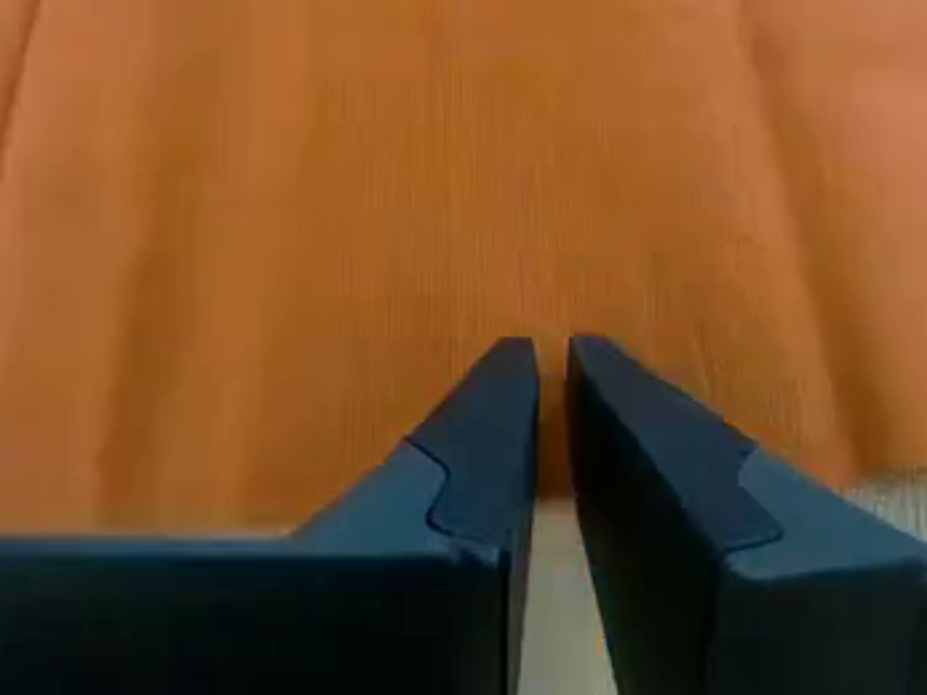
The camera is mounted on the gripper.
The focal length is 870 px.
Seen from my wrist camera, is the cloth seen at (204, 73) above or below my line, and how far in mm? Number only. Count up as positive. +32
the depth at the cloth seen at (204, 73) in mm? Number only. 136
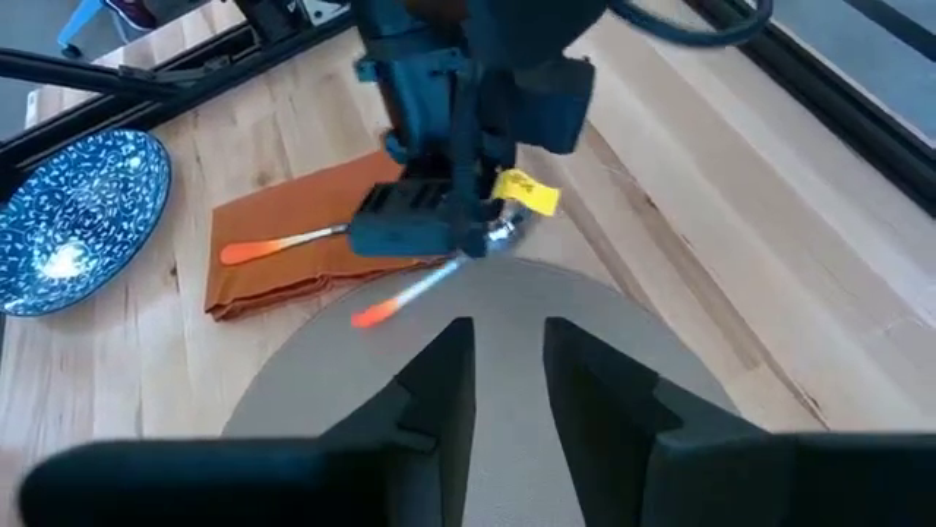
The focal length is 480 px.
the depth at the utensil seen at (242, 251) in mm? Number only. 412
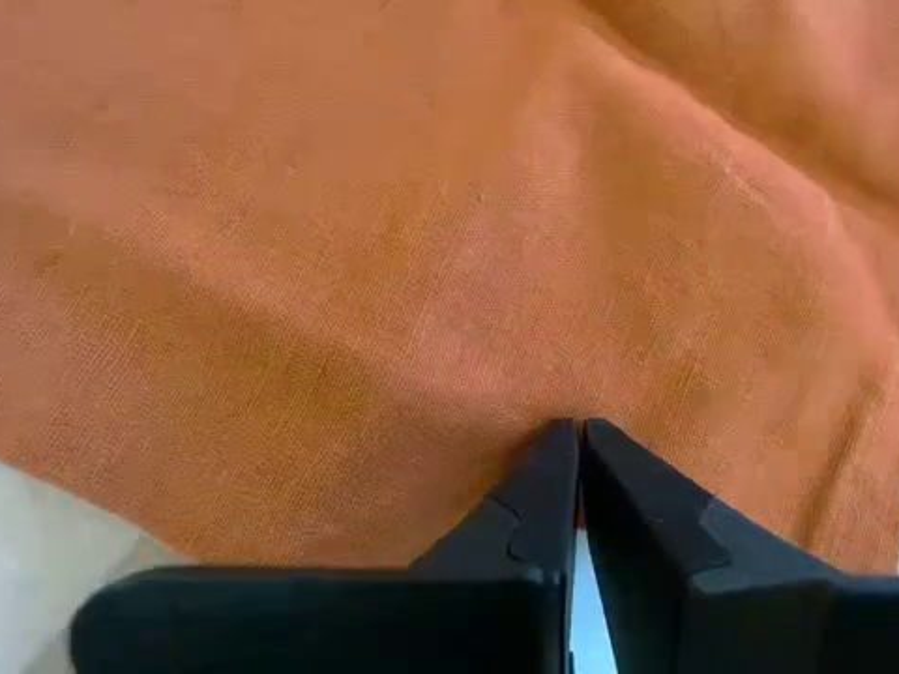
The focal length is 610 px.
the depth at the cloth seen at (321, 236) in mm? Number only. 97
